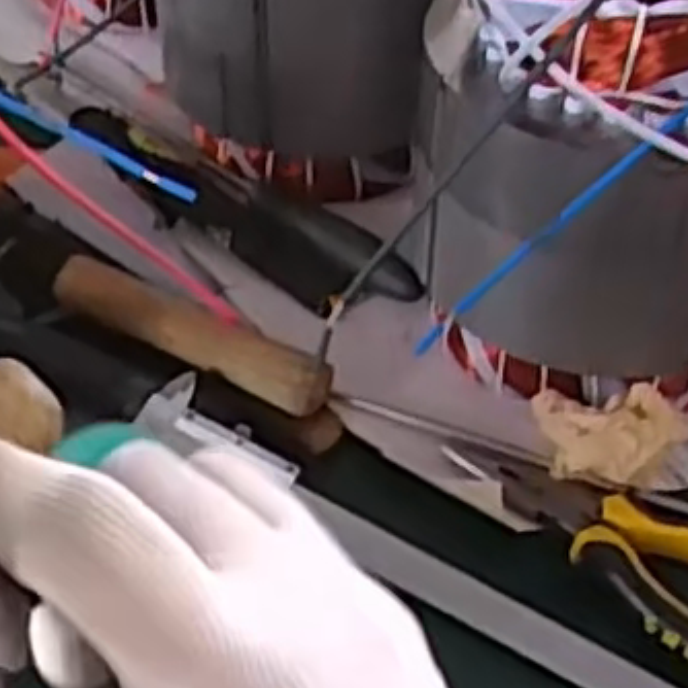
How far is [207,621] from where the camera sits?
0.199m

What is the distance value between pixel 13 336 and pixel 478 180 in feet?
0.674

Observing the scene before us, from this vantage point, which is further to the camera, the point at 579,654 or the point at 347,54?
the point at 347,54

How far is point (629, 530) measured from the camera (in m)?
0.464

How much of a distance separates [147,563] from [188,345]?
327 millimetres

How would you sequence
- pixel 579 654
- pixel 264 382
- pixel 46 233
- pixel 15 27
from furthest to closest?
1. pixel 15 27
2. pixel 46 233
3. pixel 264 382
4. pixel 579 654

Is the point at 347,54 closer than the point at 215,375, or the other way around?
the point at 215,375

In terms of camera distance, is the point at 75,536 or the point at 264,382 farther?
the point at 264,382

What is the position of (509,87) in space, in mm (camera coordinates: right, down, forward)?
(60, -92, 457)

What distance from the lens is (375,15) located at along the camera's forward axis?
57.9 cm

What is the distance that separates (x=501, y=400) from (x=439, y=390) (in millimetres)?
29

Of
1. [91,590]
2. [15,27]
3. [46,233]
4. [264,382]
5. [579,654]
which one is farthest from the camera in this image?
[15,27]

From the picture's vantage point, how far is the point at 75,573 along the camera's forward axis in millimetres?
197

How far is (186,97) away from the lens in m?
0.621

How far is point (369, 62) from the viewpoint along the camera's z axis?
1.925ft

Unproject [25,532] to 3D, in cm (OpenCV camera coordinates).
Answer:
(-4.9, 2.9, 19.6)

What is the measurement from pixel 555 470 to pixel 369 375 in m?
0.112

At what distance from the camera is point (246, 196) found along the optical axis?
619 mm

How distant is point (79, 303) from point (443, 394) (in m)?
0.161

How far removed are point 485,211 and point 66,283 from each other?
0.185 m

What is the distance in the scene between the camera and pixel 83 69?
0.704 meters

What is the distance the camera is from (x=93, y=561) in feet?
0.646

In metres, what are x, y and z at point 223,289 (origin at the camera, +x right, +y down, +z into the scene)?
(-0.055, -0.025, 0.581)
